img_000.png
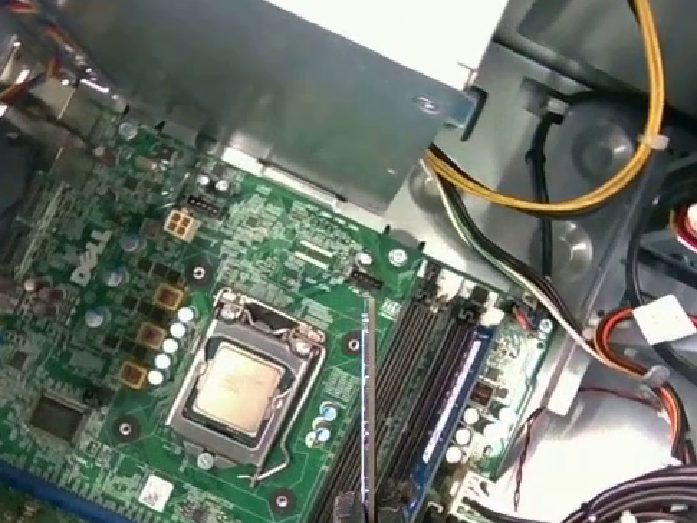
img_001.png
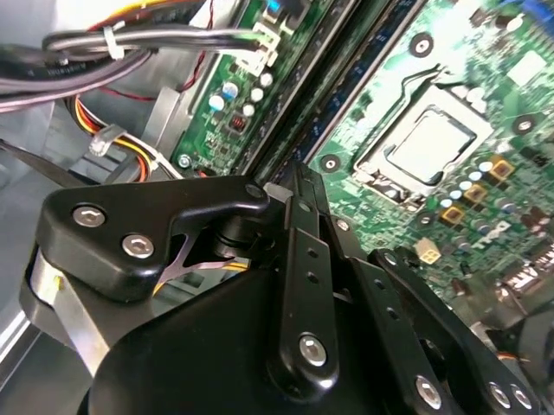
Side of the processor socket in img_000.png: left.
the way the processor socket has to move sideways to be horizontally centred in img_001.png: left.
